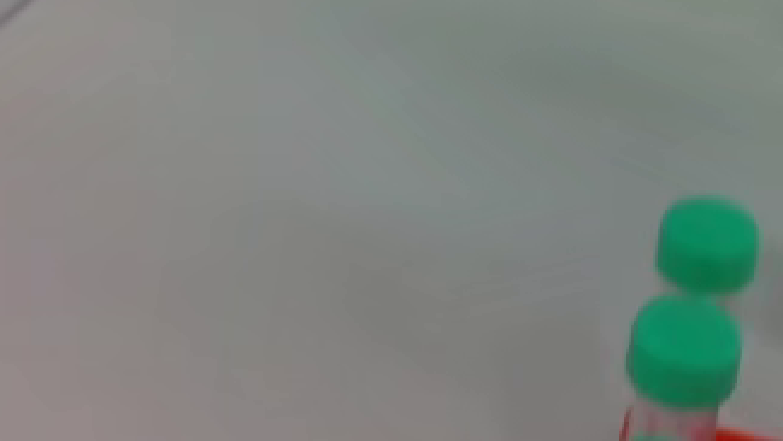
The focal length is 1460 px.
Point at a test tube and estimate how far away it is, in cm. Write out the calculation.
Position in the image: (683, 357)
Opposite edges: (627, 363), (734, 385)
Size in the image = √((734 − 627)² + (385 − 363)²) = 109 px
True size ≈ 2.0 cm
Depth = focal length × true size ÷ size in the image = 1460 × 2.0 ÷ 109 = 26.8 cm
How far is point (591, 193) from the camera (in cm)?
50.6
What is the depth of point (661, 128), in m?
0.547
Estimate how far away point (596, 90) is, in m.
0.565
